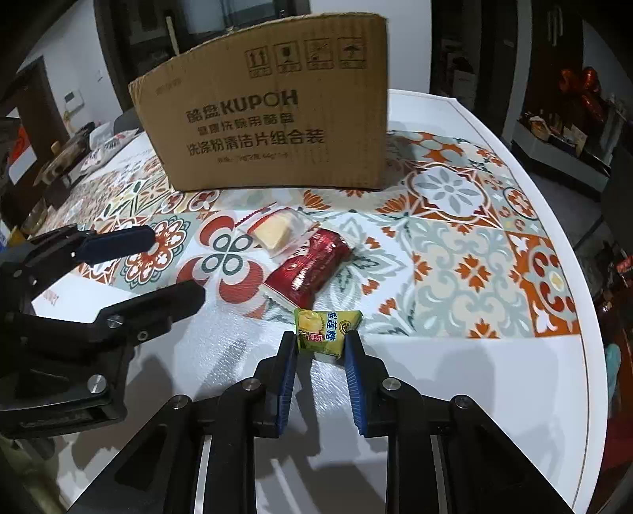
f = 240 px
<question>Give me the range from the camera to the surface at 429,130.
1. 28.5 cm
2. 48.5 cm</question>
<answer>1</answer>
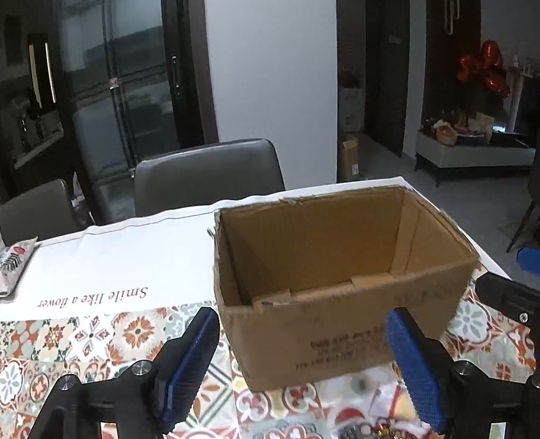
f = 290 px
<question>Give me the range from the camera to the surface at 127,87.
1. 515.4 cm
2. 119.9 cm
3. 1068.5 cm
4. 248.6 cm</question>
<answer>2</answer>
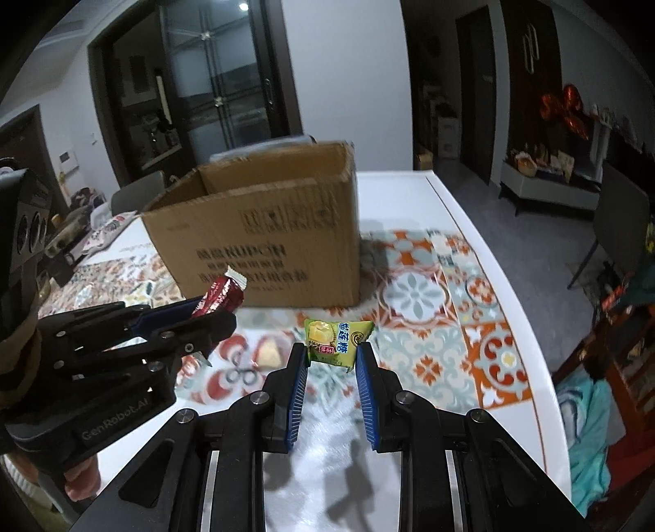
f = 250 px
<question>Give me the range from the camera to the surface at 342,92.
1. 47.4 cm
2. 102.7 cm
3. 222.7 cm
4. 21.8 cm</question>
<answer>2</answer>
